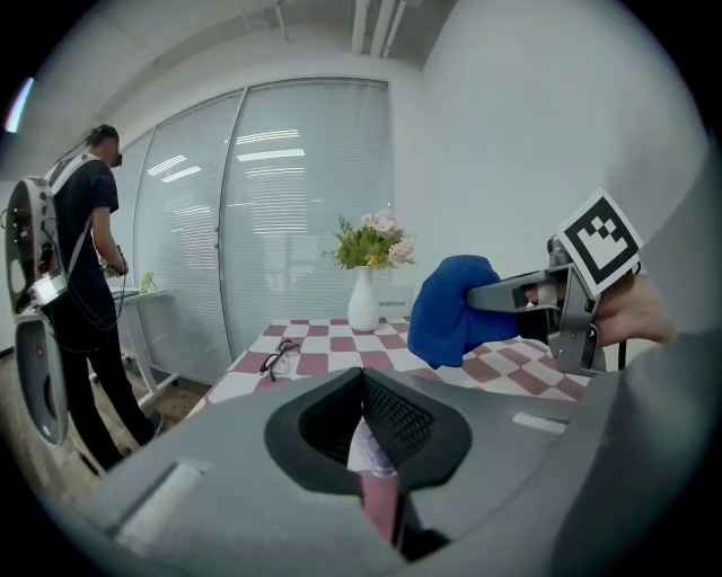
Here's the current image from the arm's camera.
How far off is the spot at pixel column 448, row 360 from whoever took this picture?
=> Roughly 18.2 cm
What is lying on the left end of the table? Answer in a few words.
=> A pair of glasses
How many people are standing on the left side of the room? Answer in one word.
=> One
From this vantage point, how far off is the spot at pixel column 269, row 260?
=> Roughly 94.2 cm
Please tell me whether the cloth seen at column 451, row 311 or the spot at pixel column 246, row 300 is farther from the camera.
=> The spot at pixel column 246, row 300
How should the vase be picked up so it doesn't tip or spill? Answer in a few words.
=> Grip its body gently, keep upright
